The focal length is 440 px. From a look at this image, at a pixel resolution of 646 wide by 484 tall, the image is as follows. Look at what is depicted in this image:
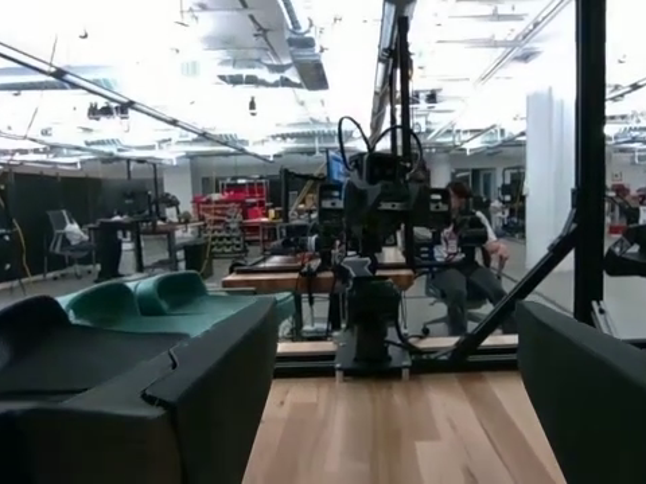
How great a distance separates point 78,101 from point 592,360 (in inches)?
237.59

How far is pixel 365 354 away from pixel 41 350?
489 millimetres

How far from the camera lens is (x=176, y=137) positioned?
5.539 m

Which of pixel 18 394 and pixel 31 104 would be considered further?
pixel 31 104

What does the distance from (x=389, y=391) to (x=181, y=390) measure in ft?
2.127

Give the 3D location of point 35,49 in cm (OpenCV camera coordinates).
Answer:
(-238.8, -161.7, 387.7)

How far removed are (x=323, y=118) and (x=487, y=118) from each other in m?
2.006

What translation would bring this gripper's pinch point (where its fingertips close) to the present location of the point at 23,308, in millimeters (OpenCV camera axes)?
(-250, 31, 248)

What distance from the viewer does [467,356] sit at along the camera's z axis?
0.726 m

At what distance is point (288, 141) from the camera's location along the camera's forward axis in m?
5.533

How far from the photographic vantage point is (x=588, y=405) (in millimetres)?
72

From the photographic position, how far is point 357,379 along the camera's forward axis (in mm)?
720

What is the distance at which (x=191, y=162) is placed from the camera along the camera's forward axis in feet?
19.041

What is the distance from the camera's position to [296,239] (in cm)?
225.5

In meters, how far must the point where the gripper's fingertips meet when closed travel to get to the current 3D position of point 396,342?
0.665

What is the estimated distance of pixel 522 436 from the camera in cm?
50.9

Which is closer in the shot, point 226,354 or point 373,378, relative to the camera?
point 226,354

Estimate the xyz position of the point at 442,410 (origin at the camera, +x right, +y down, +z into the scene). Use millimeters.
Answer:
(167, 236, 592)

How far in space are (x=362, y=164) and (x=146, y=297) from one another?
0.317 m

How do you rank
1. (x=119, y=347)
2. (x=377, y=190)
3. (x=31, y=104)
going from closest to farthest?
1. (x=119, y=347)
2. (x=377, y=190)
3. (x=31, y=104)

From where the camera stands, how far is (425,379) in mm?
700

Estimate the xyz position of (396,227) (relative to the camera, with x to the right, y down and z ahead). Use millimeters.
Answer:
(101, -19, 586)

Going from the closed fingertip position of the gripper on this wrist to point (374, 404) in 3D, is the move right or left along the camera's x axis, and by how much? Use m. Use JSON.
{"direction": "right", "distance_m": 0.056}

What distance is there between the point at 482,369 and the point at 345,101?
5071 mm

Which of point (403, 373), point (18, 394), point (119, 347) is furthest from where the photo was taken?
point (403, 373)

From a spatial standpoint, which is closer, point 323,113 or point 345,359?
point 345,359

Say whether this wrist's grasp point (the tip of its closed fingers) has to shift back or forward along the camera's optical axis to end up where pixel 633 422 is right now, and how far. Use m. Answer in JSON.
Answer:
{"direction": "back", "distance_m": 0.046}
